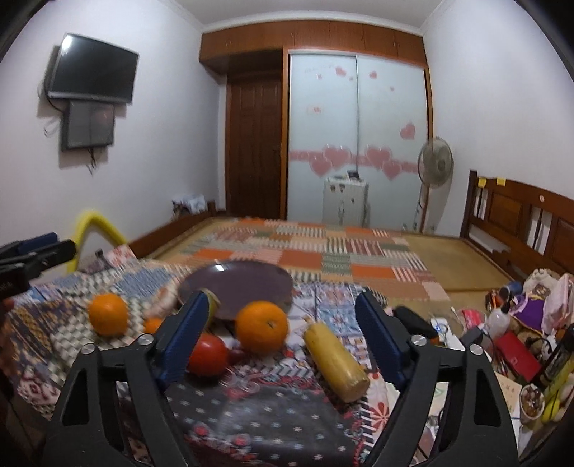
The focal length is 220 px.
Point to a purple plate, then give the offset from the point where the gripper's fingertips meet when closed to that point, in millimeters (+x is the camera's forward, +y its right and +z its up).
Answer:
(247,283), offset (262, -60, -46)

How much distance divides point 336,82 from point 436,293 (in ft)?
6.884

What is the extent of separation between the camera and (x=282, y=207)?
2.289m

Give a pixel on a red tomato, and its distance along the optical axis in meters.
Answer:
[208, 354], 0.191 meters

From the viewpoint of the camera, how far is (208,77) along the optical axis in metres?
2.165

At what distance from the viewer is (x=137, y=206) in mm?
1492

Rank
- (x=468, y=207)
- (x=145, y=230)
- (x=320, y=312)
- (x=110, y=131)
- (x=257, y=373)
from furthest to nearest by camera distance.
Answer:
(x=145, y=230) → (x=468, y=207) → (x=110, y=131) → (x=320, y=312) → (x=257, y=373)

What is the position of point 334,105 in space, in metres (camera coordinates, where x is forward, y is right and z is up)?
(1.878, 0.534, 1.314)

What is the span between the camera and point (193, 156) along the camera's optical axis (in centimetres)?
226.0

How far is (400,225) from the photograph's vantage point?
6.858ft

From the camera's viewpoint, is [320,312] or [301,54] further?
[301,54]

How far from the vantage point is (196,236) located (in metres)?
1.192

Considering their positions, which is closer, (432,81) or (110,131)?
(110,131)

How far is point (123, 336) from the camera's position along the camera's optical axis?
0.236 meters

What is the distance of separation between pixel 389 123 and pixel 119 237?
2.563 metres

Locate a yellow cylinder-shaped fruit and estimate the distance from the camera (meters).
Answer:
(335, 361), 0.196 meters

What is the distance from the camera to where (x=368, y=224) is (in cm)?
217.0

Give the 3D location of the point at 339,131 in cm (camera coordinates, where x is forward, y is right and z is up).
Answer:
(195.7, 58.0, 105.3)

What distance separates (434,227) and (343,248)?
1.421 m

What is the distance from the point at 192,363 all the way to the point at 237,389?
5.4cm
